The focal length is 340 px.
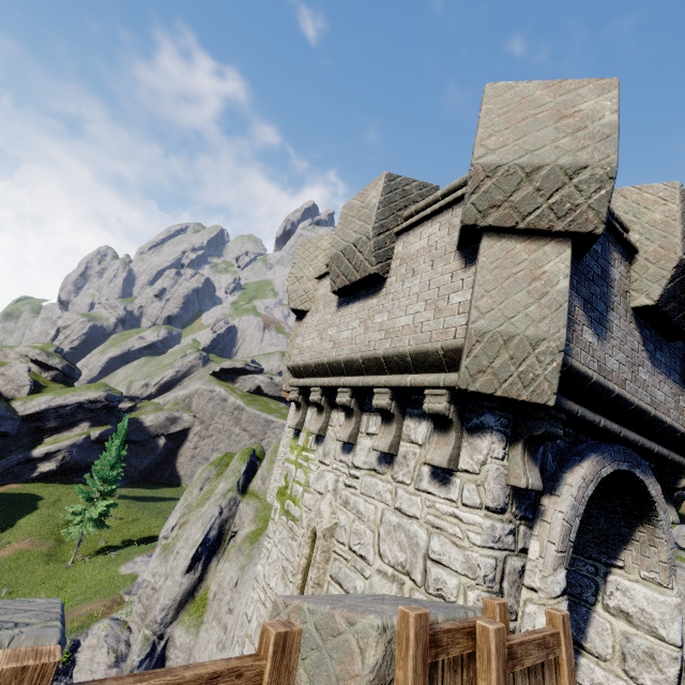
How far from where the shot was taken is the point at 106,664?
48.6 feet

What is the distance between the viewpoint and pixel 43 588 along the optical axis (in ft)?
92.4

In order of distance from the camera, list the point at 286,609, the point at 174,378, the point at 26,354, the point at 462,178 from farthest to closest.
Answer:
the point at 174,378 > the point at 26,354 > the point at 462,178 > the point at 286,609

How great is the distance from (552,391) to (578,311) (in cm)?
112

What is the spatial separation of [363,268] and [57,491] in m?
54.4

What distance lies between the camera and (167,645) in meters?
15.4

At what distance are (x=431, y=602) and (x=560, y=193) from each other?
13.7 ft

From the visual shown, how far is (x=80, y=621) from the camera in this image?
63.5ft

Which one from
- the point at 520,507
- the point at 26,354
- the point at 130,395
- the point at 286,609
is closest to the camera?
the point at 286,609

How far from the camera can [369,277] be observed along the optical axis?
17.9 ft

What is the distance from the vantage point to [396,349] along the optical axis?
14.8ft

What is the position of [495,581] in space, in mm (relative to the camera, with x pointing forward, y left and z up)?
(3336, -1486, -2330)

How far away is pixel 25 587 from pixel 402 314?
4136 cm

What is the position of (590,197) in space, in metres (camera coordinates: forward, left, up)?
(3.42, -2.47, 1.45)

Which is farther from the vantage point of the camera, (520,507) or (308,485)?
(308,485)

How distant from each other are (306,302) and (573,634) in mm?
7570

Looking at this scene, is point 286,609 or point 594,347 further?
point 594,347

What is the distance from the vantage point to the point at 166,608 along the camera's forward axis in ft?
51.2

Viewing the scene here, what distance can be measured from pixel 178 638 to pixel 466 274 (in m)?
20.3

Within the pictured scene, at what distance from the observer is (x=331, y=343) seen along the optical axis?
6293mm

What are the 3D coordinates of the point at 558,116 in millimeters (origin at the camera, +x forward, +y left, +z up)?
(3643, -2294, 2408)

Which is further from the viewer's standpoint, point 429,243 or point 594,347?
point 429,243

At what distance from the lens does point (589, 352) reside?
12.5 ft
